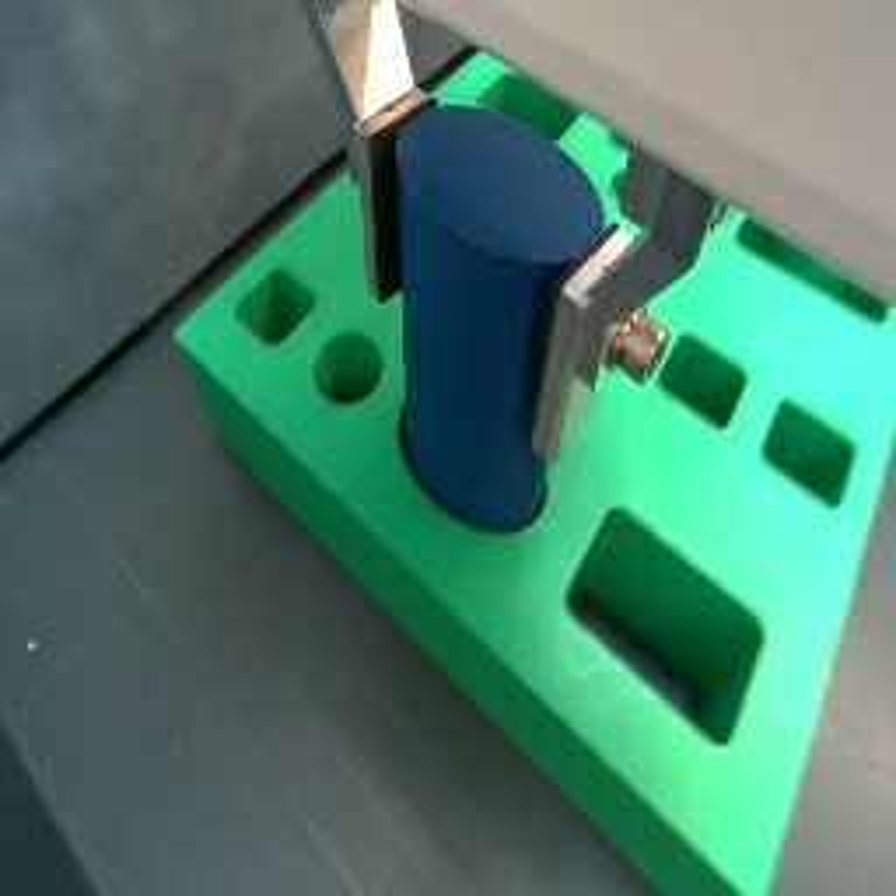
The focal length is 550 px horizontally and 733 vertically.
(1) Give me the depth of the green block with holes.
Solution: The green block with holes sits about 0.192 metres away.
